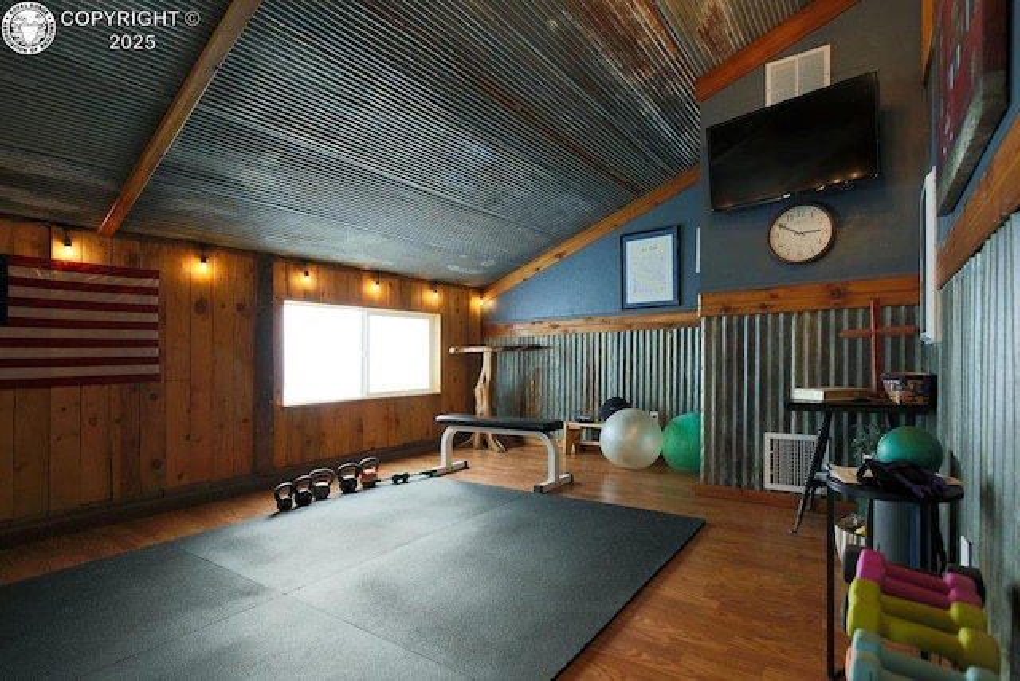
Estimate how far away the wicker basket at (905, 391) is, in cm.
283.6
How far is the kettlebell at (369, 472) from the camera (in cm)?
468.8
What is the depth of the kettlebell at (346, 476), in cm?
442.2
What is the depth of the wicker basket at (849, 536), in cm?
288.4
